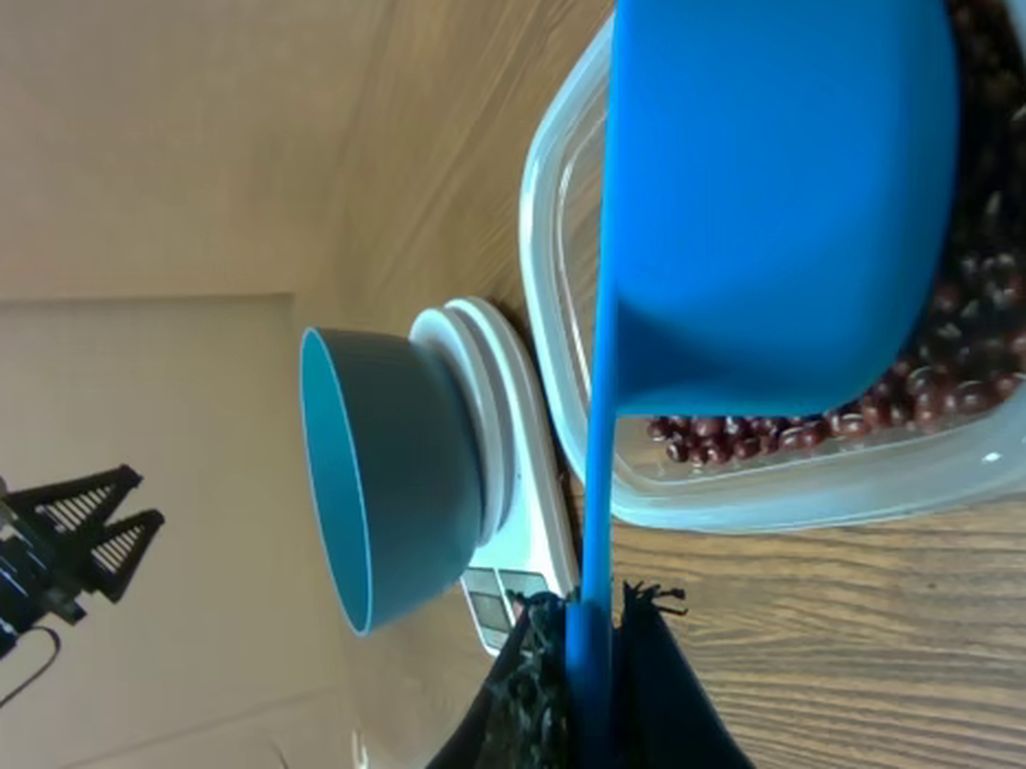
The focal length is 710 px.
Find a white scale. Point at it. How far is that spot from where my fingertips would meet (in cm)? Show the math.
Where the fingertips would meet: at (611, 632), depth ≈ 9.5 cm
White scale: at (522, 559), depth ≈ 38.3 cm
Ahead = object depth - fingertip depth = 38.3 - 9.5 = 28.8 cm
Right of the fingertips ≈ -4.8 cm
Down from the fingertips ≈ 6.7 cm
Total distance = √(ahead² + right² + down²) = √(28.8² + (-4.8)² + 6.7²) = 30.0 cm
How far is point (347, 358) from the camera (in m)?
0.341
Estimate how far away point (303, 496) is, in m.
1.150
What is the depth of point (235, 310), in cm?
115.4
